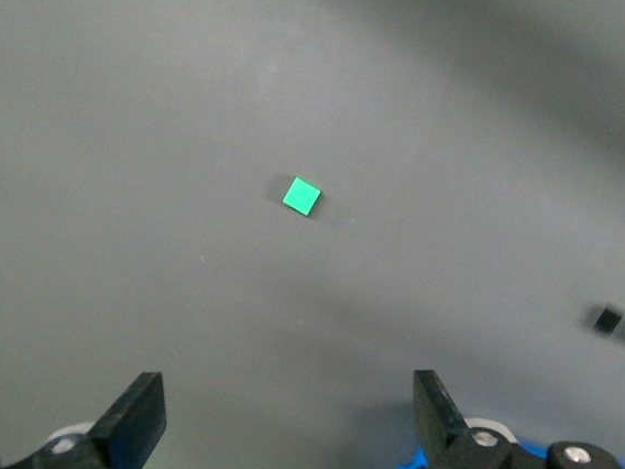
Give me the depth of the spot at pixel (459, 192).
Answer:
about 567 mm
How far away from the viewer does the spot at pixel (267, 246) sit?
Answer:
about 585 mm
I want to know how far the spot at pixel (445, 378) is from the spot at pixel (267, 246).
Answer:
about 319 mm
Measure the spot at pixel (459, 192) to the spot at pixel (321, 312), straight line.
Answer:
about 249 mm
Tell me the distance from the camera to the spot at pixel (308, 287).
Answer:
about 593 mm
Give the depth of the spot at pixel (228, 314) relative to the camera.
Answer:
about 602 mm
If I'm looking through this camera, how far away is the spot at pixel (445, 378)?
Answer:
about 613 mm
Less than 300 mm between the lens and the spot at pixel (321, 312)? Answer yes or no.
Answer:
no
